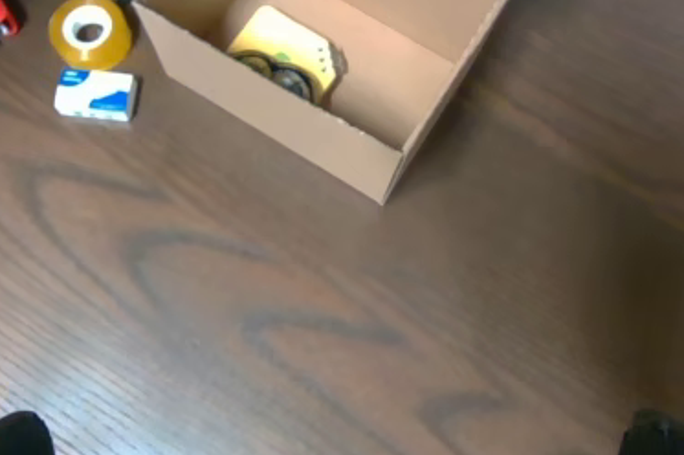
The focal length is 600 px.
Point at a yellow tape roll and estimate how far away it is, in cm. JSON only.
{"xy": [88, 30], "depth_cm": 44.6}
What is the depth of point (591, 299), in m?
0.424
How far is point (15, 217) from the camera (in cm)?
41.9
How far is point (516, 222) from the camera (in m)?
0.435
